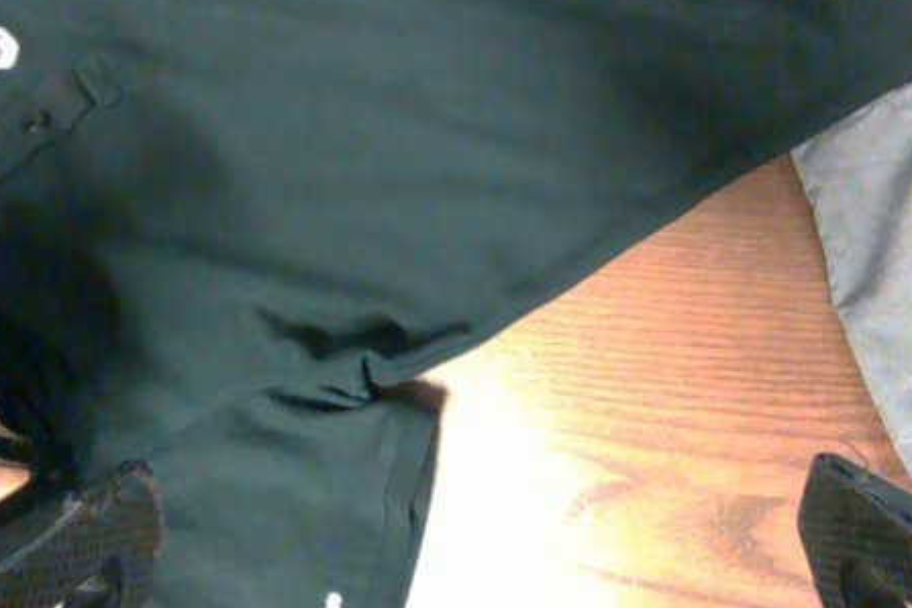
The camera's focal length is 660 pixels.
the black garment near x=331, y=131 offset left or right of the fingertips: Left: 8 cm.
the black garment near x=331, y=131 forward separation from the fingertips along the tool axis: 27 cm.
